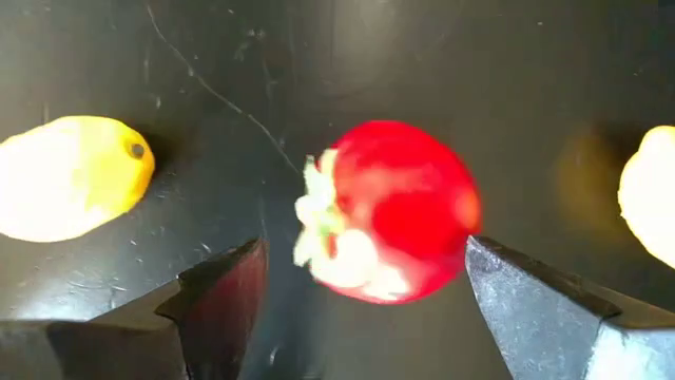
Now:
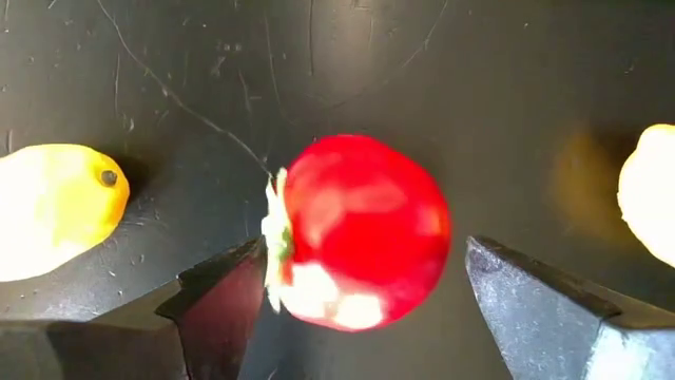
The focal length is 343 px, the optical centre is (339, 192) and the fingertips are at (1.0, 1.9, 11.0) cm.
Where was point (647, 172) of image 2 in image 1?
[648, 174]
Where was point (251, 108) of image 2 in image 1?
[271, 92]
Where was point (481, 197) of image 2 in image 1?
[488, 191]
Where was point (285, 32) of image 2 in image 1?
[307, 20]
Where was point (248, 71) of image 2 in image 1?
[269, 57]
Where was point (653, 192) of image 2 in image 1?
[651, 191]
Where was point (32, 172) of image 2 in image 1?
[67, 141]
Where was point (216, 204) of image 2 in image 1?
[233, 183]
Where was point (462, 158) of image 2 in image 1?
[472, 152]
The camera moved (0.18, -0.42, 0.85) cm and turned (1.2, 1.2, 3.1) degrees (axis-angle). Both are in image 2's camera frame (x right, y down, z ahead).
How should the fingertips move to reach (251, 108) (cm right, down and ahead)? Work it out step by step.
In image 1: (271, 92)
Lens distortion: small
With the camera's turn undone = (271, 92) rotated by (-1.2, -1.2, -3.1) degrees = (259, 103)
Disparity in x = 259 - 251 = 8 px, too small to triangulate
Depth ~ 15.4 cm
Right of the camera = (x - centre x) * depth / focal length = (251 - 339) * 15.4 / 343 = -4.0 cm
Down from the camera = (y - centre y) * depth / focal length = (108 - 192) * 15.4 / 343 = -3.8 cm
Offset = (right, down, depth) - fingertips = (-4.0, -3.8, 15.4) - (1.0, 1.9, 11.0) = (-5.0, -5.7, 4.4) cm
Between the fingers? no
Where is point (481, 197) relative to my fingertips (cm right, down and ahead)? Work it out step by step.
In image 1: (488, 191)
Lens distortion: small
With the camera's turn undone = (488, 191) rotated by (-1.2, -1.2, -3.1) degrees = (479, 190)
Disparity in y = 190 - 197 = -7 px, too small to triangulate
Depth ~ 16.5 cm
Right of the camera = (x - centre x) * depth / focal length = (481 - 339) * 16.5 / 343 = 6.8 cm
Down from the camera = (y - centre y) * depth / focal length = (197 - 192) * 16.5 / 343 = 0.2 cm
Offset = (right, down, depth) - fingertips = (6.8, 0.2, 16.5) - (1.0, 1.9, 11.0) = (5.8, -1.7, 5.5) cm
Between the fingers? no
